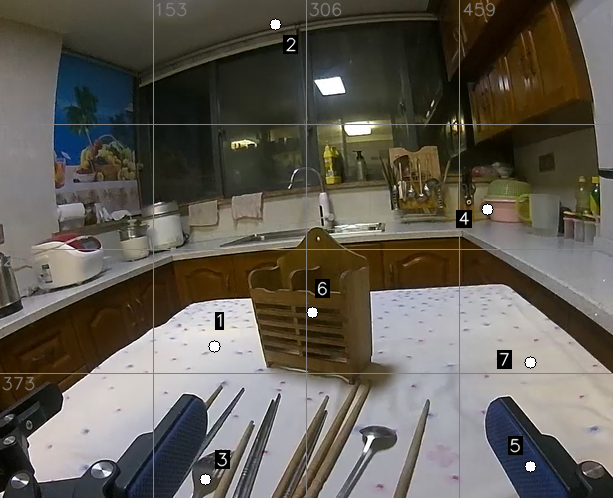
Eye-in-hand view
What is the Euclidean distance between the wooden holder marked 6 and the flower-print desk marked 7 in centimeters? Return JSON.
{"value_cm": 28.6}
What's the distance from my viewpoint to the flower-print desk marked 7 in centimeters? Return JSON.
{"value_cm": 34.6}
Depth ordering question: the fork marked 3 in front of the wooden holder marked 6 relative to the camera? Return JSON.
{"value": true}
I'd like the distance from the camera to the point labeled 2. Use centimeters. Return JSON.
{"value_cm": 199.3}
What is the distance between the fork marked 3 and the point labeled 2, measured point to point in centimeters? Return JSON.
{"value_cm": 249.0}
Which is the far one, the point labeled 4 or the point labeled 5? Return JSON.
{"value": "point labeled 4"}
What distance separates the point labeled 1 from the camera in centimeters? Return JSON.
{"value_cm": 55.1}
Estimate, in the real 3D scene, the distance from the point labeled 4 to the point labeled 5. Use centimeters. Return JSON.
{"value_cm": 190.6}
